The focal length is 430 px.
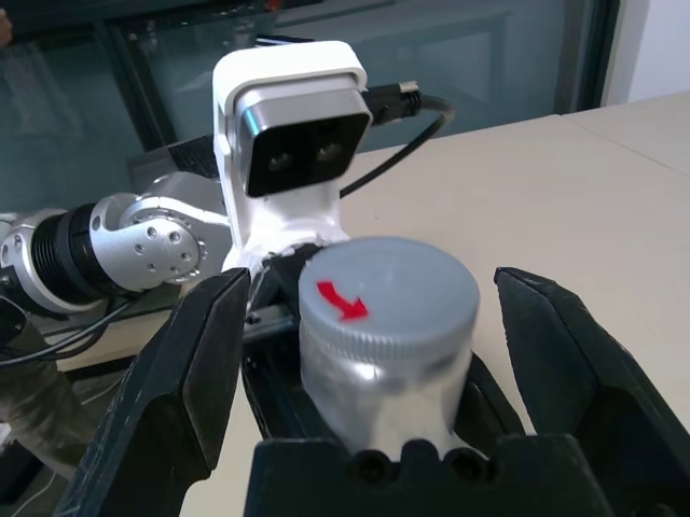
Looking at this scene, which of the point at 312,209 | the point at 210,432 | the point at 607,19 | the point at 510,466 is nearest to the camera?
the point at 510,466

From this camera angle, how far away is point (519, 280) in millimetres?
111

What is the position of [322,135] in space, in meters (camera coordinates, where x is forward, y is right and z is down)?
(0.146, -0.005, -0.042)

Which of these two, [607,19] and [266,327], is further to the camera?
[607,19]

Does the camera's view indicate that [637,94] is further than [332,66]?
Yes

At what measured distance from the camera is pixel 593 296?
359mm

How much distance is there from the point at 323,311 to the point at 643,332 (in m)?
0.319

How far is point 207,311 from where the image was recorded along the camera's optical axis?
0.310 ft

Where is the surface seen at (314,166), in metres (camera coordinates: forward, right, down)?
(0.158, -0.009, -0.034)

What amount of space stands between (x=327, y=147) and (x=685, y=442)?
4.90 inches

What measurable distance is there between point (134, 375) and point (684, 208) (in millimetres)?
552

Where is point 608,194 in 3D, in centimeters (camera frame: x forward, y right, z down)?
(49.3, 32.0, -7.5)

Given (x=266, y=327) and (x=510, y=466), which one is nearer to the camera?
(x=510, y=466)

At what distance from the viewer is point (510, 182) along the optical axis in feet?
1.833

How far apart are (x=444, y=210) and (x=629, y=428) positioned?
46.7 centimetres

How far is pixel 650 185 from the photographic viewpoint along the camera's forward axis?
1.620ft

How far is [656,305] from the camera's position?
33.8cm

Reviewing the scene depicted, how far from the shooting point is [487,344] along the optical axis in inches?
13.27

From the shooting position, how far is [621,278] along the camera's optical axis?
37.1 centimetres

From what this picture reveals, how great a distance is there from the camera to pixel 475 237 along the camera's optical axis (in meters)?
0.462

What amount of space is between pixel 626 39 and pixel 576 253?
137.0cm

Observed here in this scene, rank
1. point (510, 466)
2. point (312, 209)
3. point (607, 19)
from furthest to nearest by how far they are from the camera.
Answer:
1. point (607, 19)
2. point (312, 209)
3. point (510, 466)
